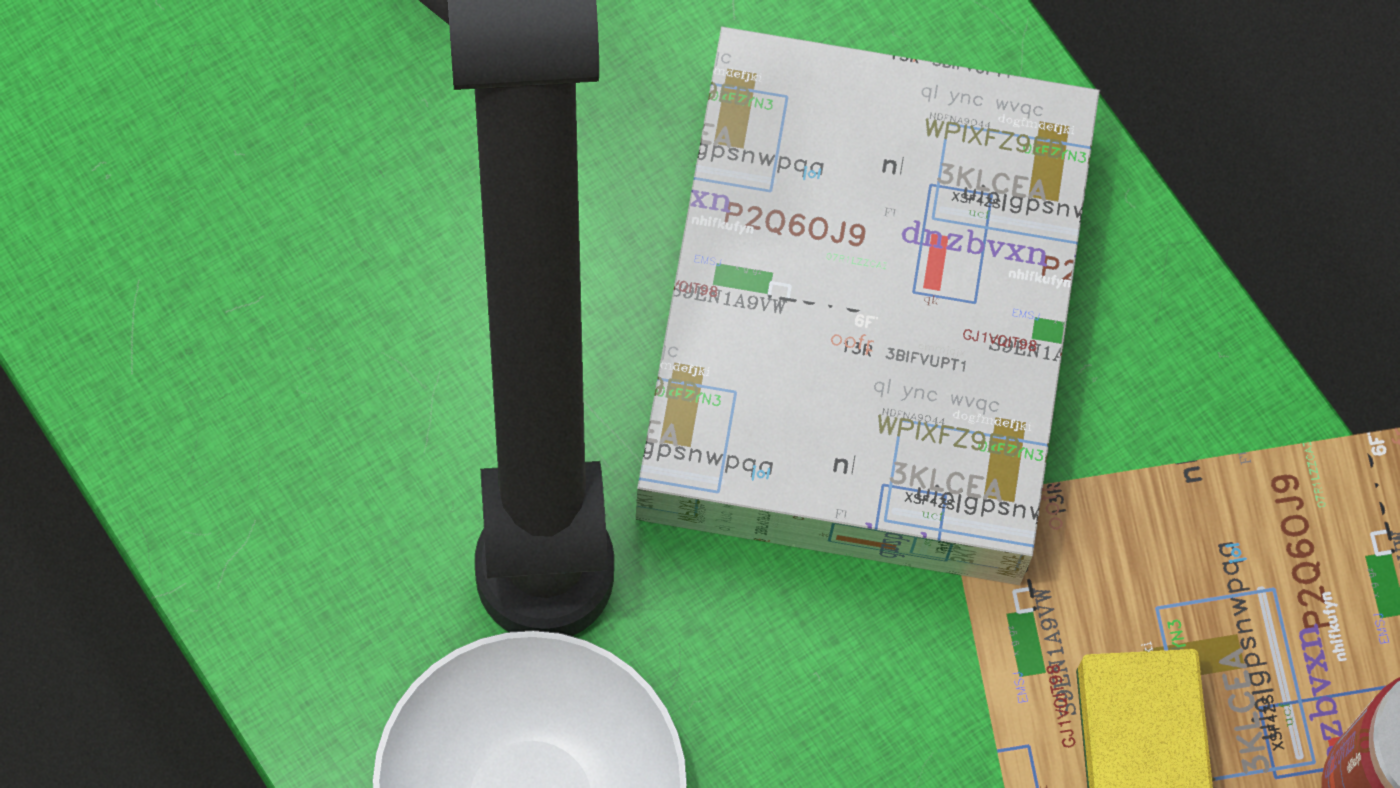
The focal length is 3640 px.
how far apart the box seen at (869, 307) and point (1029, 277)
Roughly is fine.
9cm

What is the distance between the camera and point (1336, 758)? Roughly is fine.
185cm

Can you see whether point (1209, 12) or the box seen at (869, 307) is farther from the camera?
Point (1209, 12)

Please tell me the depth of point (499, 444) as seen from the camera. Roughly is fine.
174cm

is the camera less than 80cm away from point (465, 733)
Reply YES or NO.
NO

please estimate depth for point (1029, 277)
Roughly is fine.
192cm

